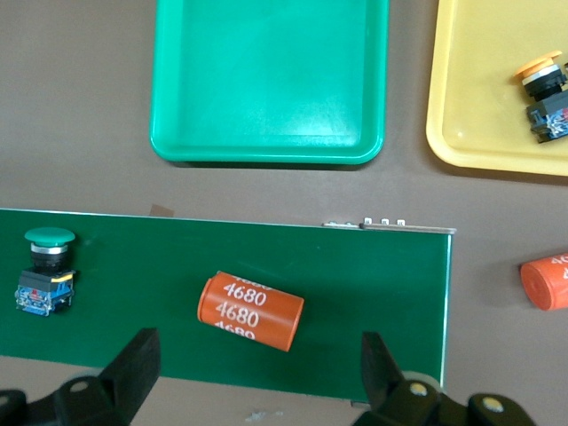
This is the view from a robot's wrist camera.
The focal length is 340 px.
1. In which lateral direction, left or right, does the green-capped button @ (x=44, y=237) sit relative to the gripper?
left
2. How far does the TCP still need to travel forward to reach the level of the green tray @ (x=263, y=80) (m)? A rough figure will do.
0.25m
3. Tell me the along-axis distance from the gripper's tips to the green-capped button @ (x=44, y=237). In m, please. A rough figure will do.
0.17m
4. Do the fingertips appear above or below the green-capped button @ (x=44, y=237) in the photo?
below
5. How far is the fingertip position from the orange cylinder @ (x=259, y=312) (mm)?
69mm
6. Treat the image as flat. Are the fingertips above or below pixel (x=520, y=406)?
above
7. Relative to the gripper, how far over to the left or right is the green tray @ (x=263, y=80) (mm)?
13mm left
